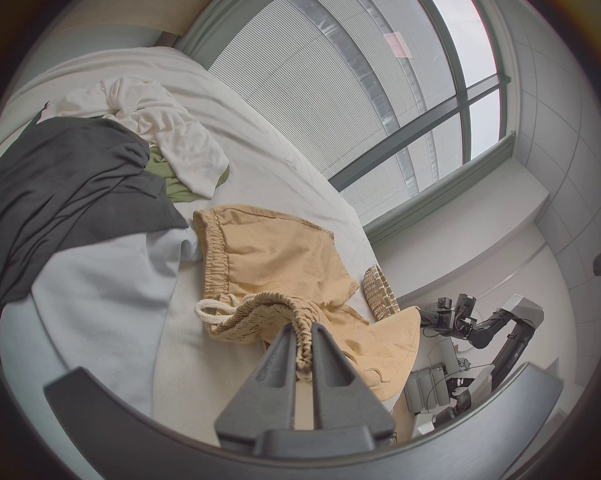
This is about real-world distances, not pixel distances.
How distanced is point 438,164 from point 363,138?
1.002m

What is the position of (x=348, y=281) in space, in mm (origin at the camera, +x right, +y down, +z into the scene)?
(146, 121, 470)

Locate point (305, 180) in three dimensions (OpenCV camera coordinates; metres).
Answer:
(0.024, -0.283, 0.727)

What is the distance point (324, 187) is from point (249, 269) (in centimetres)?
90.4

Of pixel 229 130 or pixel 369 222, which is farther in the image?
pixel 369 222

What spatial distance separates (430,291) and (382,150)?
6.702ft

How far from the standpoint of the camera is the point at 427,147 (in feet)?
3.850

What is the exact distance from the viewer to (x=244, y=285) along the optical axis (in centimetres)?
20.2

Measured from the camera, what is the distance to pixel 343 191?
147.0 cm

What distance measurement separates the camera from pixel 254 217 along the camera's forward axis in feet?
0.937

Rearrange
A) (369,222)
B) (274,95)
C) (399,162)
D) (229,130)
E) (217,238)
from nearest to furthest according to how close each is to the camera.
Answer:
(217,238) < (229,130) < (274,95) < (399,162) < (369,222)

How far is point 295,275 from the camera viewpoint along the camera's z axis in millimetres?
294

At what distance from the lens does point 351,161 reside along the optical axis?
1.328 metres

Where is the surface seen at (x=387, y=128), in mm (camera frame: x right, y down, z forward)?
(731, -950, 1097)

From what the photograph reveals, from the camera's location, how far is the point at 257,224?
28.3 centimetres

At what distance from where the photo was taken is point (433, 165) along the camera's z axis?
133.8 centimetres

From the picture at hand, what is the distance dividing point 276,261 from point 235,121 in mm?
529

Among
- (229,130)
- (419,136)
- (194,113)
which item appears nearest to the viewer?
(194,113)

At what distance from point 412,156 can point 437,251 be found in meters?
1.119

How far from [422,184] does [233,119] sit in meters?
1.962

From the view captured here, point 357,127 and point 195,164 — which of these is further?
point 357,127

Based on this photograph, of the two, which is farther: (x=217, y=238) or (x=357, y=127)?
(x=357, y=127)

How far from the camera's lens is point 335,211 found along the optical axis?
884 millimetres
